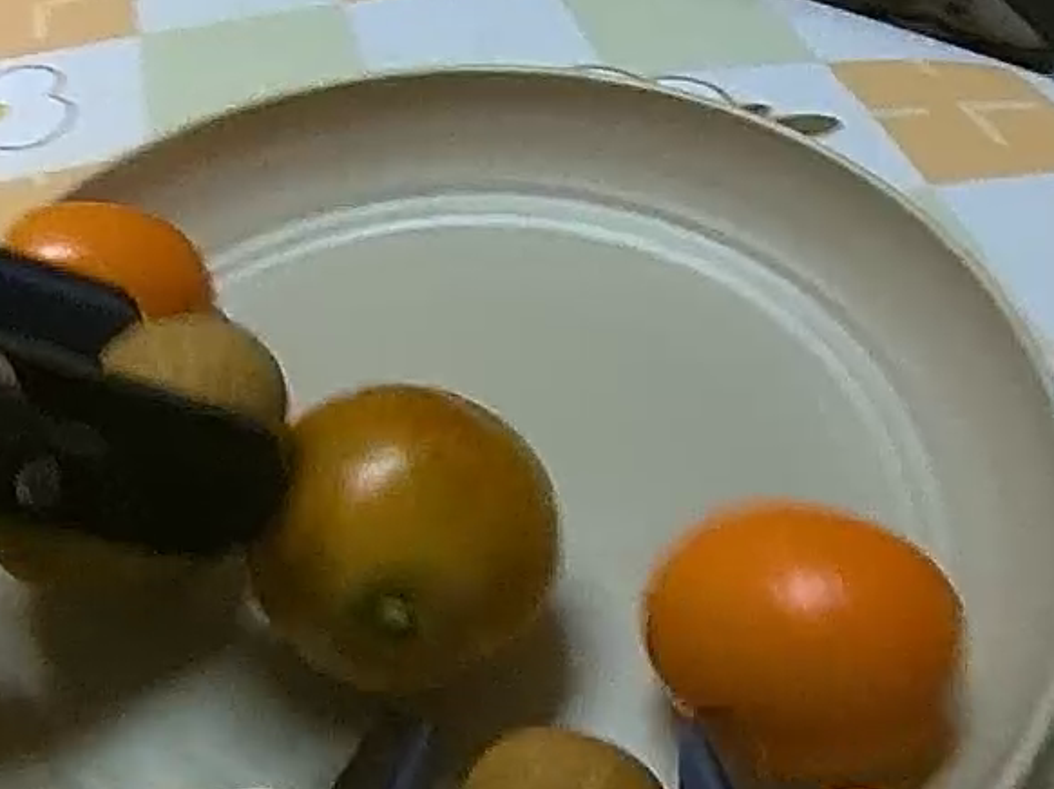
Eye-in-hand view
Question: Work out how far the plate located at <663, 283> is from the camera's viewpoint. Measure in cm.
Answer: 25.4 centimeters

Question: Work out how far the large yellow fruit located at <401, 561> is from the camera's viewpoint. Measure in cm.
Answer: 16.3 centimeters

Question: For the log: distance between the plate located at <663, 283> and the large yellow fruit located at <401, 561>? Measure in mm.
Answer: 108 millimeters

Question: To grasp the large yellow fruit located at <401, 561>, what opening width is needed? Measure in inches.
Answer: 1.4 inches

